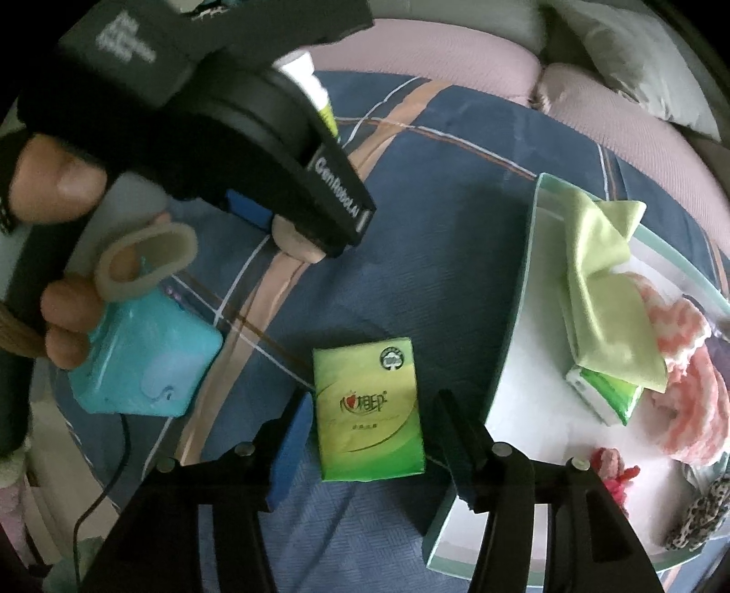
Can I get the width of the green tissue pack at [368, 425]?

I'd say 4.2 centimeters.

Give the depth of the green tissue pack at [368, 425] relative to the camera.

It's about 11.0 centimeters away.

